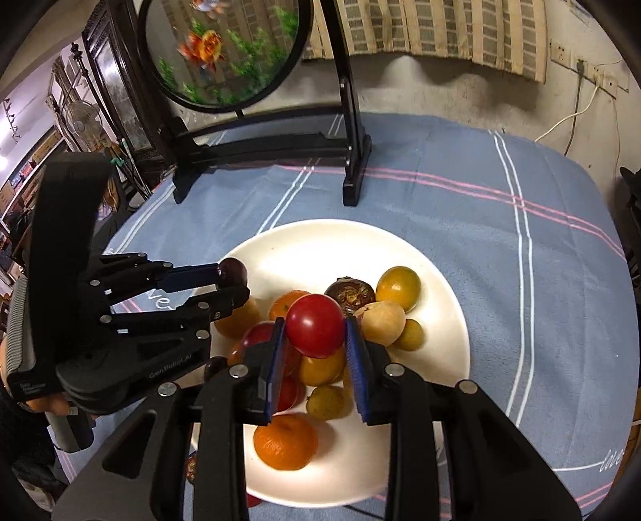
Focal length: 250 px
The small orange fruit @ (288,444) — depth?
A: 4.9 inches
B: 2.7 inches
A

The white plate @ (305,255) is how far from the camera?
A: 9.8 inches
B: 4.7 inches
A

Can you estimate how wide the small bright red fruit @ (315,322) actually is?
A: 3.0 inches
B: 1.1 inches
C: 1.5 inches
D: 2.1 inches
B

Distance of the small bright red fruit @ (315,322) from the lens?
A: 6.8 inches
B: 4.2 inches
B

